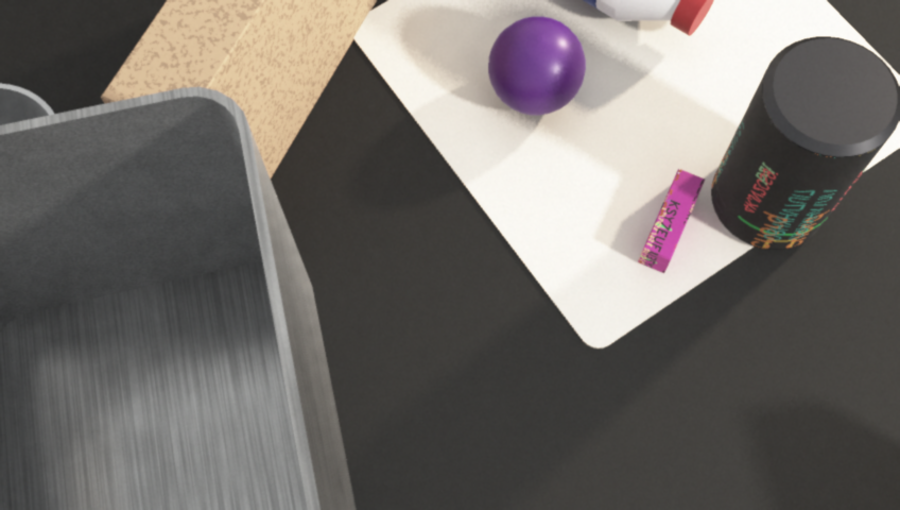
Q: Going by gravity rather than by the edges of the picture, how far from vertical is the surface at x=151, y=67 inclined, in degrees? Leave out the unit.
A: 90
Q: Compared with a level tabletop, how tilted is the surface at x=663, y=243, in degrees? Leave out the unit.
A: 0
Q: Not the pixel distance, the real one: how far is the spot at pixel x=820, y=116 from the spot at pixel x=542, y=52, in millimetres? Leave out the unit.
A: 160
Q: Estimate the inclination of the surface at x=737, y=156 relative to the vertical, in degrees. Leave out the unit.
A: 0
